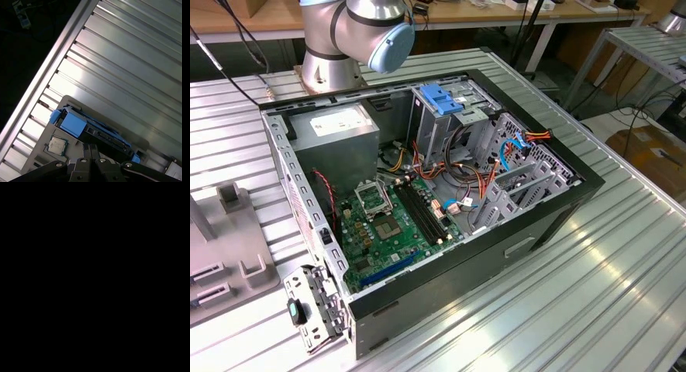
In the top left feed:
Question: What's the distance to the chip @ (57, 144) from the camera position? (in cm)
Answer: 32 cm from the camera.

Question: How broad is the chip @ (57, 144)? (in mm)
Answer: Roughly 35 mm.

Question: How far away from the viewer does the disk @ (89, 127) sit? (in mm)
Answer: I'd say 184 mm.

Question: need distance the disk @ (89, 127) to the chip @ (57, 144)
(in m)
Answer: Somewhere around 0.16 m.

